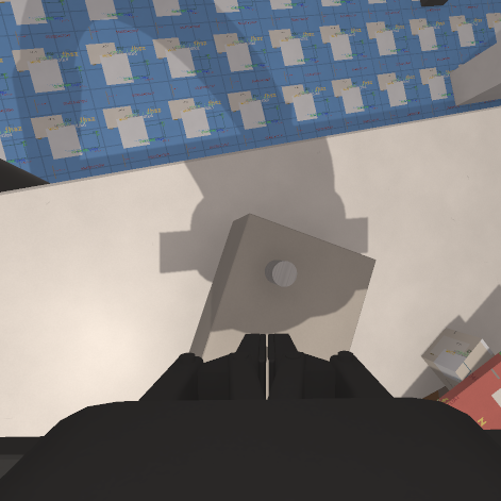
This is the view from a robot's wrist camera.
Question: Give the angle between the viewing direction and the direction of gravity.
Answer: Roughly 12°

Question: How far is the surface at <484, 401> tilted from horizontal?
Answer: Roughly 16°

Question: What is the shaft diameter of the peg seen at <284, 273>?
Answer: Roughly 1.2 centimetres

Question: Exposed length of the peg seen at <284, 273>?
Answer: Roughly 1.4 centimetres

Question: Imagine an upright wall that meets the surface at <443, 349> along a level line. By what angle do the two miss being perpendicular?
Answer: Roughly 90°

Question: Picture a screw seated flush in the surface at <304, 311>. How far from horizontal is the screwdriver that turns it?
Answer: Roughly 90°

